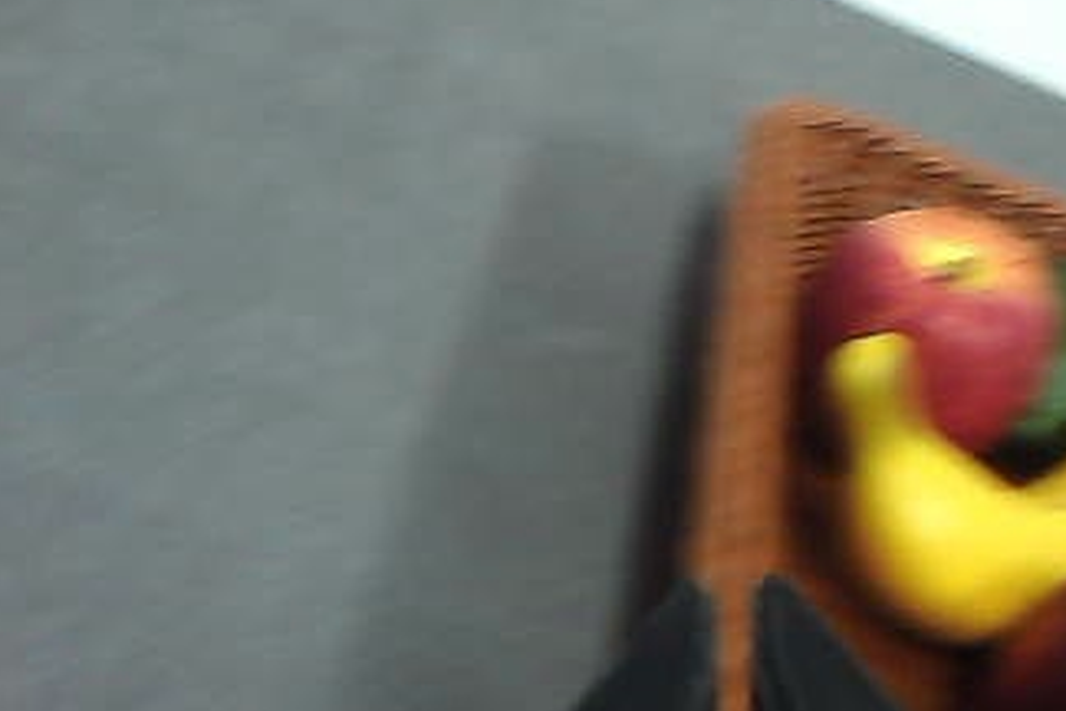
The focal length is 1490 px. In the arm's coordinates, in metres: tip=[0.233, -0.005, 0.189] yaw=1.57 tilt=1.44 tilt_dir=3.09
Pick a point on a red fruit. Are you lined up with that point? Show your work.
Red fruit: pixel (939, 314)
Spot straight below the gripper: below the image
Error right in the image ≈ 0.088 m
Error up in the image ≈ 0.237 m
Image right, in the arm's axes = (cos(yaw), sin(yaw)) = (cos(1.57), sin(1.57)) = (0.001, 1.000)
Image up, in the arm's axes = (-sin(yaw), cos(yaw)) = (-1.000, 0.001)
Move = error right × image right + error up × image up = 0.088 × (0.001, 1.000) + 0.237 × (-1.000, 0.001) = (-0.237, 0.088) m
Target = tip + move = (0.233, -0.005) + (-0.237, 0.088) = (-0.004, 0.083) m
Length of the move = √((-0.237)² + 0.088²) = 0.253 m
Lined up (within 0.02 m)? 0.253 ≥ 0.02, so no
